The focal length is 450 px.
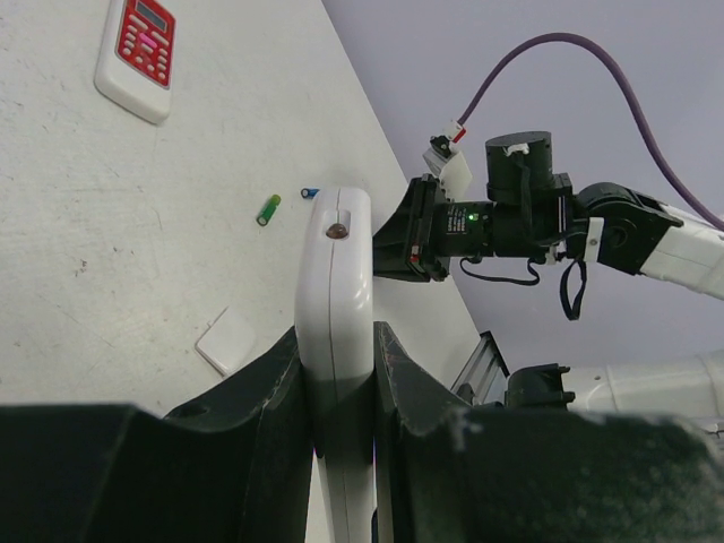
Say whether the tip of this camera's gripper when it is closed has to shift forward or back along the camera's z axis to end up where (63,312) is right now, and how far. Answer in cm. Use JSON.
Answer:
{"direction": "forward", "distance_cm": 9.1}

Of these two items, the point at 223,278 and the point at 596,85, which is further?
the point at 596,85

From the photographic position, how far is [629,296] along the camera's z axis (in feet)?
2.391

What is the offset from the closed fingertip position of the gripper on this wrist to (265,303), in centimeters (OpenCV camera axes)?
(-7.5, 0.6, 22.7)

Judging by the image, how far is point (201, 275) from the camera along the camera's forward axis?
330 mm

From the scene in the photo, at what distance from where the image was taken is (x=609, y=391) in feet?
1.514

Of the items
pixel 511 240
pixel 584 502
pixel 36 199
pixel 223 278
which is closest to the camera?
pixel 584 502

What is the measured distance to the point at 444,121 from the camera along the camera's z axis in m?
0.795

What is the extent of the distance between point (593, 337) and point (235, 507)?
32.54 inches

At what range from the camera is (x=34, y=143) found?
26.3 centimetres

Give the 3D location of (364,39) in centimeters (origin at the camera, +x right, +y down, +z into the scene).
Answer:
(1.0, -44.7, 83.1)

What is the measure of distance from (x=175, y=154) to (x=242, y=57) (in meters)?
0.213

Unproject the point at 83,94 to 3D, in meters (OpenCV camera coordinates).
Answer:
(-0.192, -0.127, 0.306)

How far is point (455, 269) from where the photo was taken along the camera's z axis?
851 millimetres

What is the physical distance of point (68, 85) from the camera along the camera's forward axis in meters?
0.298

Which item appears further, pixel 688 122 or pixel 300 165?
pixel 688 122

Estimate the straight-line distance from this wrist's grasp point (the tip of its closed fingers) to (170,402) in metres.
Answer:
0.176

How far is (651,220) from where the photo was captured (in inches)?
14.38

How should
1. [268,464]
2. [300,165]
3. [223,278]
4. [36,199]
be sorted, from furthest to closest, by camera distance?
1. [300,165]
2. [223,278]
3. [36,199]
4. [268,464]

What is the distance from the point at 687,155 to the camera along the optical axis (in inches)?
25.75

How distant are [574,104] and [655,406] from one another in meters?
0.483

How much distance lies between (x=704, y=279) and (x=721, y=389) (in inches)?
4.84

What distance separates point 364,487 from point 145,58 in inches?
14.15

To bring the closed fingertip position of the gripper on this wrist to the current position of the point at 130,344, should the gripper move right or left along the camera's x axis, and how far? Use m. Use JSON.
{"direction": "left", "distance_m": 0.132}

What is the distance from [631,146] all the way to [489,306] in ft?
1.141

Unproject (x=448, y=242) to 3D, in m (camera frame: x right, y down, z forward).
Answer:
(0.088, -0.034, 0.443)

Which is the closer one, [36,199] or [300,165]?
[36,199]
